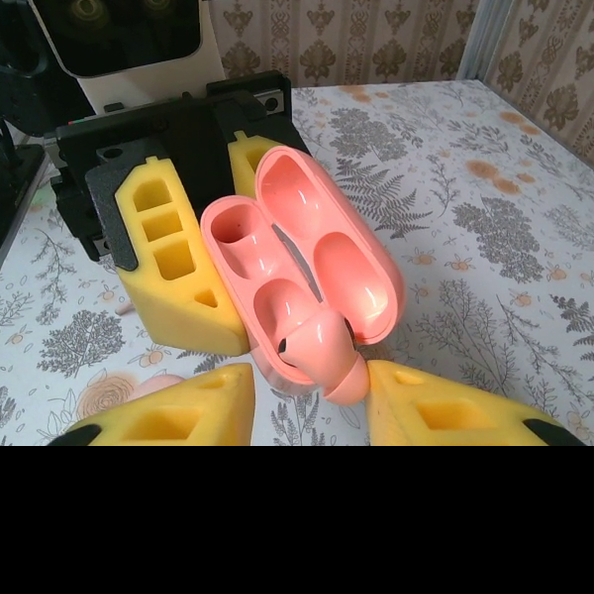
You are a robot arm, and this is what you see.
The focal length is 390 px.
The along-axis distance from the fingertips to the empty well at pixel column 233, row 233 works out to 0.040 m.
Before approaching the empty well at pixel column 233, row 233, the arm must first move 0.023 m to the left and 0.021 m up.
